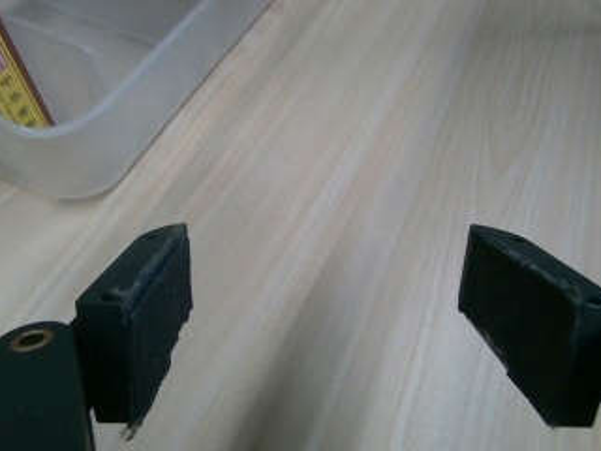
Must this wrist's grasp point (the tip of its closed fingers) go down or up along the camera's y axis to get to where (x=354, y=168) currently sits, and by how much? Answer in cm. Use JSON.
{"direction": "up", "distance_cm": 3.6}

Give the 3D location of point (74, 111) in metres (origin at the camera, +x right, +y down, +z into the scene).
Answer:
(-0.112, -0.056, 0.199)

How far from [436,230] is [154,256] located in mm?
147

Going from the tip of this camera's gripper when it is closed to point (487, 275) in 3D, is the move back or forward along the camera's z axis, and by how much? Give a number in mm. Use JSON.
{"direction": "back", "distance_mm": 23}

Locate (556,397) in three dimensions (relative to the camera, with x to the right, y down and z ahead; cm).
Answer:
(4.5, 3.0, 7.2)

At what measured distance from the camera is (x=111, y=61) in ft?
0.725

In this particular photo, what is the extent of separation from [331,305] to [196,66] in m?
0.130

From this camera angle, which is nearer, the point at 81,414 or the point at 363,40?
the point at 81,414

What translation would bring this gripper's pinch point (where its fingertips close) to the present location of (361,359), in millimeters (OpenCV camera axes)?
(16, 44, 43)

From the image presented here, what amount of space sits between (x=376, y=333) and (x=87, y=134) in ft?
0.425

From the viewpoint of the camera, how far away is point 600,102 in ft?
0.857

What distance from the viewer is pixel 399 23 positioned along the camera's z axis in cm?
27.7

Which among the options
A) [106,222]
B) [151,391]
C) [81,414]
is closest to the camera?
[81,414]

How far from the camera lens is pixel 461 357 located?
0.163 m

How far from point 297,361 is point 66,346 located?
0.105 metres

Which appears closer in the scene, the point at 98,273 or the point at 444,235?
the point at 98,273

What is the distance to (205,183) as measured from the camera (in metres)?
0.188

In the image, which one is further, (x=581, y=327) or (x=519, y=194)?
(x=519, y=194)

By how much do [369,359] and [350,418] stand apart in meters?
0.022

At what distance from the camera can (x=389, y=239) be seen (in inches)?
7.34

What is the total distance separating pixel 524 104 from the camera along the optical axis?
0.819 feet

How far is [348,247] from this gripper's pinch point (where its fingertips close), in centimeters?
6.9

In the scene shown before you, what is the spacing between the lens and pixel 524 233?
199mm

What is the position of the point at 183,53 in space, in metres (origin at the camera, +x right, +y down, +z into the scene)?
(-0.051, -0.074, 0.174)

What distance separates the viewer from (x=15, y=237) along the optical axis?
0.530 ft

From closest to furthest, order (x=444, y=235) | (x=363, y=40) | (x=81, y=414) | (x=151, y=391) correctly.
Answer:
1. (x=81, y=414)
2. (x=151, y=391)
3. (x=444, y=235)
4. (x=363, y=40)

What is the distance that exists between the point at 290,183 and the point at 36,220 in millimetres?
110
